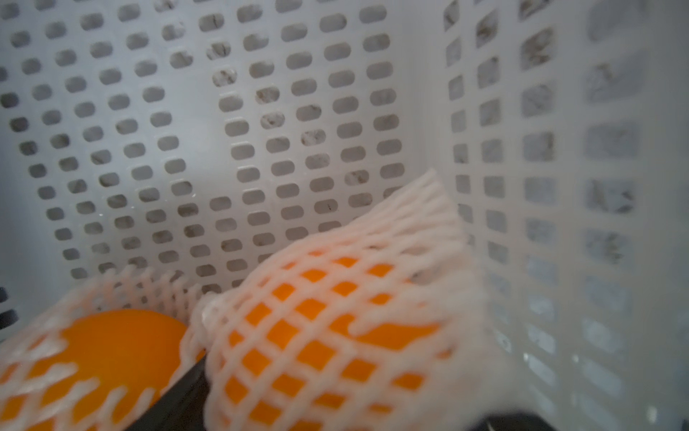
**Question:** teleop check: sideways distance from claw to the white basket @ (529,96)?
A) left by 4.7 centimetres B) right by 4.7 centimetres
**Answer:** B

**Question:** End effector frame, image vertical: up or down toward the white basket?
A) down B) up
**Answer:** B

